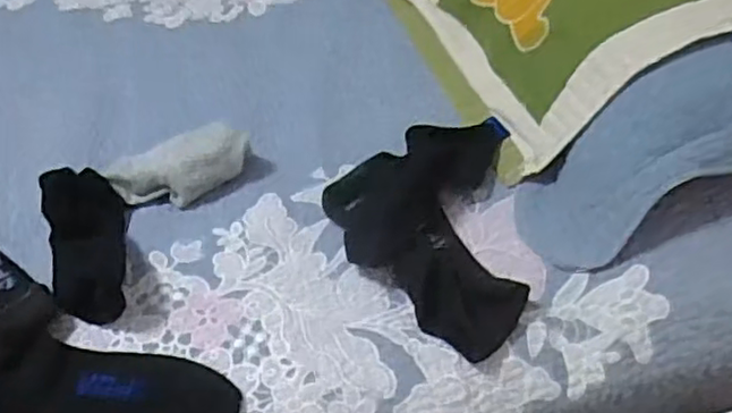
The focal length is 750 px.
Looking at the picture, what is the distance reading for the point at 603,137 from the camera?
1.747 feet

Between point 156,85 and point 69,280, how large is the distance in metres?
0.234

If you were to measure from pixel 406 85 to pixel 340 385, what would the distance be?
0.287 metres

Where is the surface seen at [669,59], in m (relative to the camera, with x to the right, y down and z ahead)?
(0.202, -0.098, 0.520)

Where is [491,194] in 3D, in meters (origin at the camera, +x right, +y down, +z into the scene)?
(0.094, -0.009, 0.572)

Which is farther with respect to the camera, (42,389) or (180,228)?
(180,228)

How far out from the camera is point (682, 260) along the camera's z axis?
1.710 feet

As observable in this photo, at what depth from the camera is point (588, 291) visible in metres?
0.521

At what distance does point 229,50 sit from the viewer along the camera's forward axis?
0.731 m

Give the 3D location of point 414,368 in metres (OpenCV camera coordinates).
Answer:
(0.031, 0.105, 0.486)

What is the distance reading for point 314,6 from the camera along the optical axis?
76.4 centimetres

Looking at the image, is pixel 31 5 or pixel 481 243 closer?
pixel 481 243

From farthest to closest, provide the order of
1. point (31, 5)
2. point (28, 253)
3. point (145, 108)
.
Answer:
point (31, 5), point (145, 108), point (28, 253)

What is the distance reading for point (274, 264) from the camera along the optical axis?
544 millimetres

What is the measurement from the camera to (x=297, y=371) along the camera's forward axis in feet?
1.589

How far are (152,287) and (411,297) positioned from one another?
0.615ft

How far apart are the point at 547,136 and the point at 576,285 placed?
0.376 ft

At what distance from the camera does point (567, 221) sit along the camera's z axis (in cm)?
53.7

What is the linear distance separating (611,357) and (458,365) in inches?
3.95

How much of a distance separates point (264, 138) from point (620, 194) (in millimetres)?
290

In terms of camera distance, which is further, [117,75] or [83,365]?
[117,75]

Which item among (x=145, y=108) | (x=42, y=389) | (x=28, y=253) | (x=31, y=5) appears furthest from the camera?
(x=31, y=5)

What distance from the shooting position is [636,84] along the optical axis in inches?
20.60
